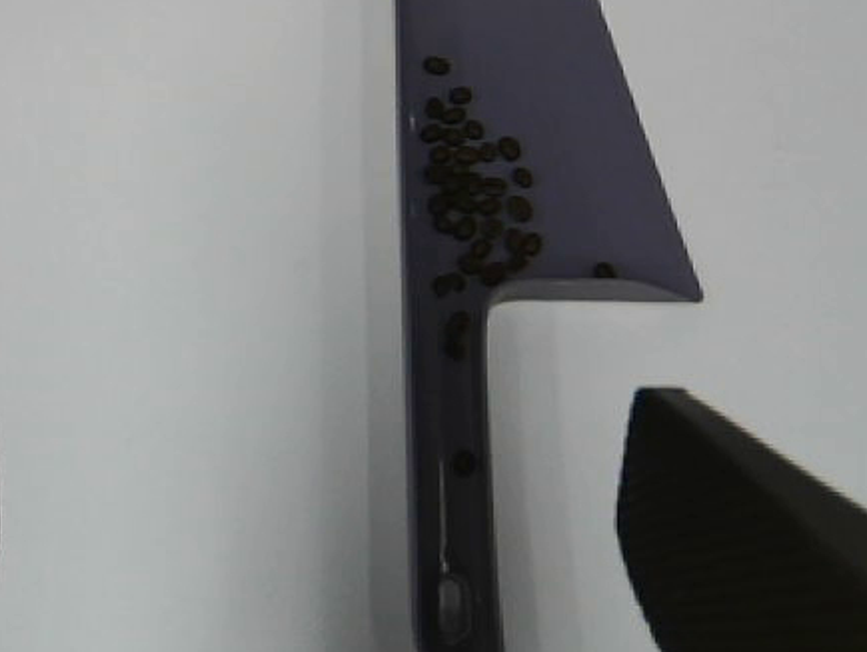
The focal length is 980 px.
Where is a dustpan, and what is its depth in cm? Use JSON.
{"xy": [520, 27], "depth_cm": 45.9}
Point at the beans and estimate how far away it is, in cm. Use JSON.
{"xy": [482, 189], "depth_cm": 42.2}
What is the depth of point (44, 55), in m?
0.450
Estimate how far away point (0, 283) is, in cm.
40.7
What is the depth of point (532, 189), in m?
0.425
